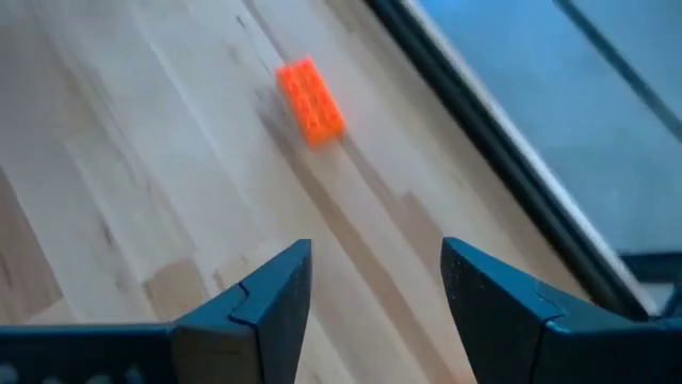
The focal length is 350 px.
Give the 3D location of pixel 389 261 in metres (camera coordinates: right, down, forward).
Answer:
(0.032, 0.053, 0.262)

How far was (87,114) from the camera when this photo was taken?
265mm

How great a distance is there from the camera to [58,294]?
232 mm

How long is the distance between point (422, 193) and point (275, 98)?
14.4 cm

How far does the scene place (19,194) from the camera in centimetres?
24.5

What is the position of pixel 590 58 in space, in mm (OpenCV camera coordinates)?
(898, -495, 1262)

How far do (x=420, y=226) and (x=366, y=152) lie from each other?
7.4 centimetres

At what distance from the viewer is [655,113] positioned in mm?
1316

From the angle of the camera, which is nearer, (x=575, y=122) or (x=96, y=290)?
(x=96, y=290)

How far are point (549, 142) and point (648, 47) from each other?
79.4 centimetres

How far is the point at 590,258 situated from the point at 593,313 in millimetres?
253

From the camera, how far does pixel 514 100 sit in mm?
1189

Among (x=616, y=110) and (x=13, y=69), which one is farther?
(x=616, y=110)

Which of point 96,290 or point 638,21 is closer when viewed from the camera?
point 96,290

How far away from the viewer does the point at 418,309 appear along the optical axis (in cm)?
25.6

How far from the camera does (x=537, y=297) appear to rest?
0.221 feet

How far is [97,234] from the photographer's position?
0.24 m
